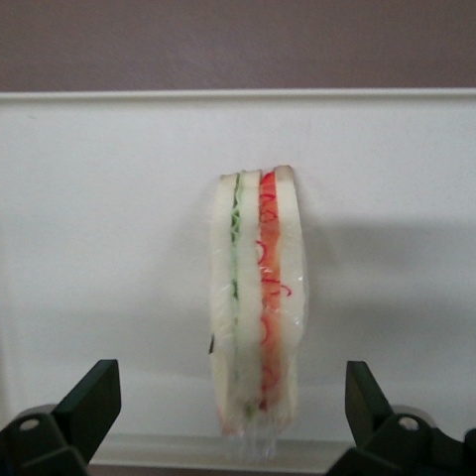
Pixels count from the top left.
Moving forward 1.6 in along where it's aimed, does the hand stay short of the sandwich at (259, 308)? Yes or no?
no
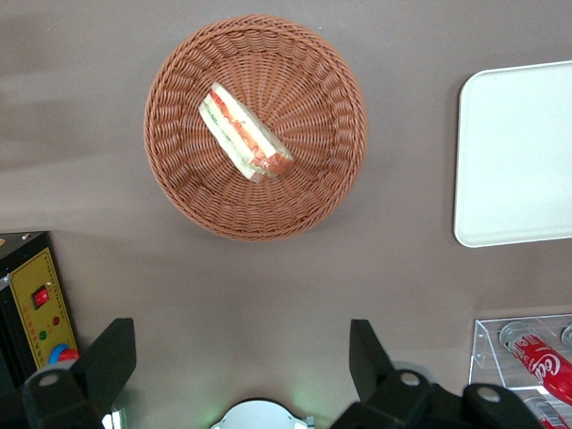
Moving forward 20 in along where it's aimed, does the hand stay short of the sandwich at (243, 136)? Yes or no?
no
